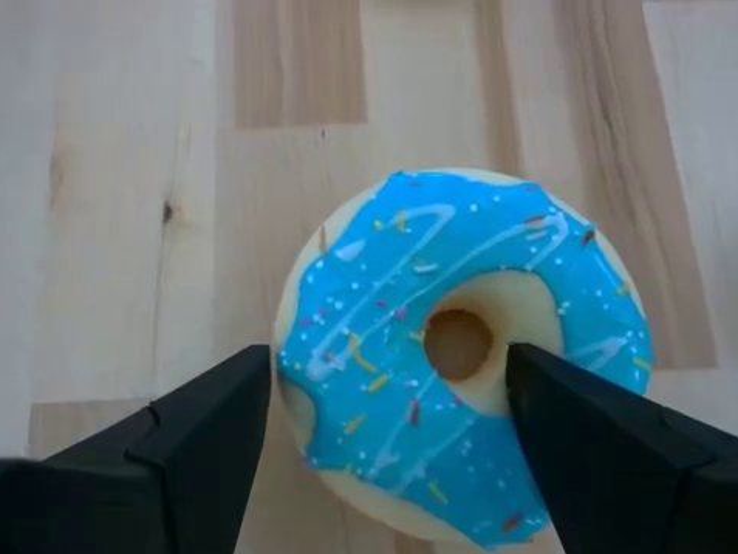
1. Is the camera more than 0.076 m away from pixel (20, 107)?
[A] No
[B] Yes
B
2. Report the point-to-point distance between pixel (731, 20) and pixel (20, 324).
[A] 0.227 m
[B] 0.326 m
A
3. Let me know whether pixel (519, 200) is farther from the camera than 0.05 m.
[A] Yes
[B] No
A
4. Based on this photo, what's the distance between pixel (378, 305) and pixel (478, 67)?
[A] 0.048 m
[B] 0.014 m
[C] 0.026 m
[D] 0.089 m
D
